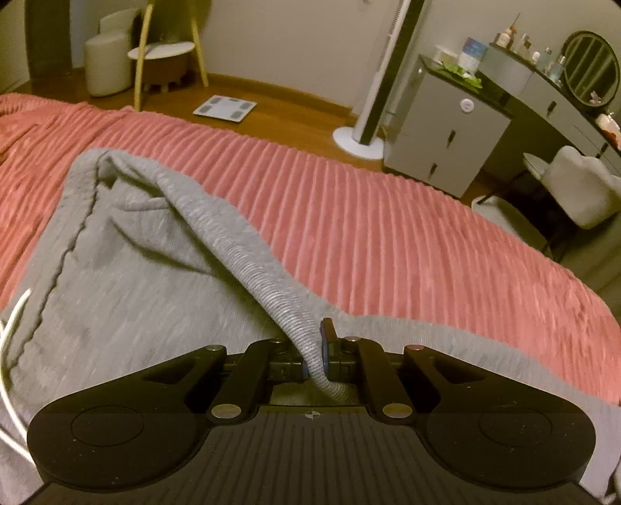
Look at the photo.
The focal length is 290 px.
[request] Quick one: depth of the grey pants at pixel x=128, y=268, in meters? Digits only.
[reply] 0.169
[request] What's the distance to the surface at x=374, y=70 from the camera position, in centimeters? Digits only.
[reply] 127.2
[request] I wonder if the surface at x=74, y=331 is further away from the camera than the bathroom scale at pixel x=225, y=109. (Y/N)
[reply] N
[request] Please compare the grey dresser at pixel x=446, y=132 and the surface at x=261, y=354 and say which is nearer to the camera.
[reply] surface at x=261, y=354
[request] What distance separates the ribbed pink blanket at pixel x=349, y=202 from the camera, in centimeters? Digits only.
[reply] 25.3
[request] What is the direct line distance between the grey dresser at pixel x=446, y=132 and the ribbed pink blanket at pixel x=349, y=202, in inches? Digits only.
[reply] 44.0
